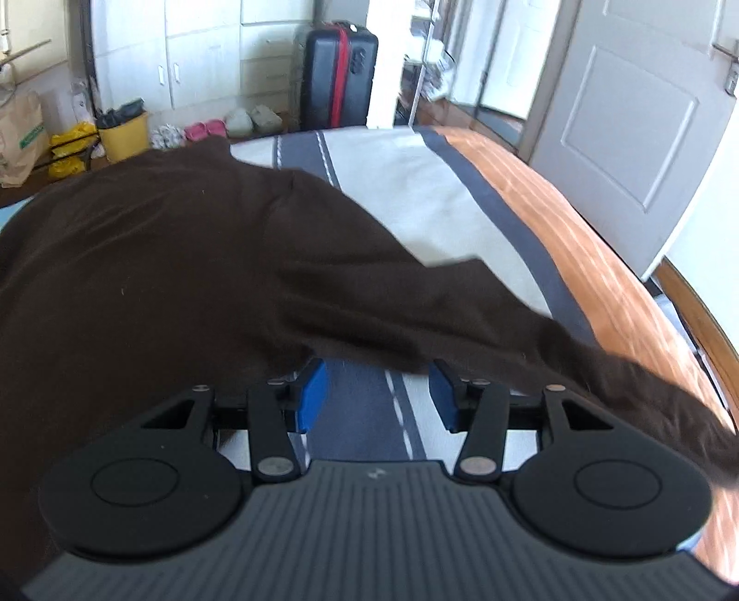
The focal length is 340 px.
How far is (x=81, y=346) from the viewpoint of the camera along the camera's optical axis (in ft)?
0.545

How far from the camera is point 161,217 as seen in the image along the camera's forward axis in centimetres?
26.3

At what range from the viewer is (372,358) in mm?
194

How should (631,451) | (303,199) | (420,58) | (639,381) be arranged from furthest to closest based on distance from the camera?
(420,58) > (303,199) > (639,381) > (631,451)

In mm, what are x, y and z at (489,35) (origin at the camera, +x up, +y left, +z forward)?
(1847, -829, 1886)

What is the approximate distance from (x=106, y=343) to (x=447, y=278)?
0.771ft

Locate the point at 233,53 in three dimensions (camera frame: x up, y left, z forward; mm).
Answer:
(1131, 675, 1253)

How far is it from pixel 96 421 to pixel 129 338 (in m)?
0.060

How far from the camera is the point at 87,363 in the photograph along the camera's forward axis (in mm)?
159

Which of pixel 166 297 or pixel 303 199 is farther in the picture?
pixel 303 199

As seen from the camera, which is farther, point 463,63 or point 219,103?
point 463,63

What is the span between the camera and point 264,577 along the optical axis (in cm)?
3.6

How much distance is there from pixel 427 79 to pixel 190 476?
2.574 metres

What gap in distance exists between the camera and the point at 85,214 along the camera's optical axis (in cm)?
25.7

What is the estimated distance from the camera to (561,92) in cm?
123.0

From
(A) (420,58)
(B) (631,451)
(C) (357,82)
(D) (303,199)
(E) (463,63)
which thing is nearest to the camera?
(B) (631,451)

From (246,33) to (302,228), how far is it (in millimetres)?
1604

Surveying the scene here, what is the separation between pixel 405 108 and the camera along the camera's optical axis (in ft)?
4.761

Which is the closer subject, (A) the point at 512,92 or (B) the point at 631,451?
(B) the point at 631,451

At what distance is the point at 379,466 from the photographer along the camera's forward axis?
0.062 meters

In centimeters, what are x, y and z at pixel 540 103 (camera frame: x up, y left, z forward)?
(92.7, -82.0, 137.8)

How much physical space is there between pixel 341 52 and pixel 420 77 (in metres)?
0.631

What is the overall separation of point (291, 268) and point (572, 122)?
5.120 feet
